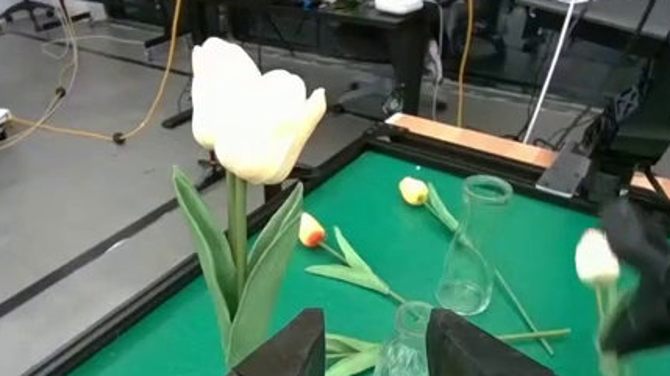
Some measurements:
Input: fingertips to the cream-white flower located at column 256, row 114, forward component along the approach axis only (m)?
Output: Roughly 0.077m
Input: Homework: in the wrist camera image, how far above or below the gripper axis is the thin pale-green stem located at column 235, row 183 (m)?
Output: Up 0.016m
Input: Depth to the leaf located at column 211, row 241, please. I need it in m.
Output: Roughly 0.201m
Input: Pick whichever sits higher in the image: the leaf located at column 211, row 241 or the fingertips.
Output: The leaf located at column 211, row 241
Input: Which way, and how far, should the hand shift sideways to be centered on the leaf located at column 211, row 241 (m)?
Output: Left 0.054m
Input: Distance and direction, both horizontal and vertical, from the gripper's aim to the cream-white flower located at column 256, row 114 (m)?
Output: Left 0.032m / up 0.041m
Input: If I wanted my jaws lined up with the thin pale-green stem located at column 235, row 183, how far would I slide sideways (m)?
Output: Left 0.042m
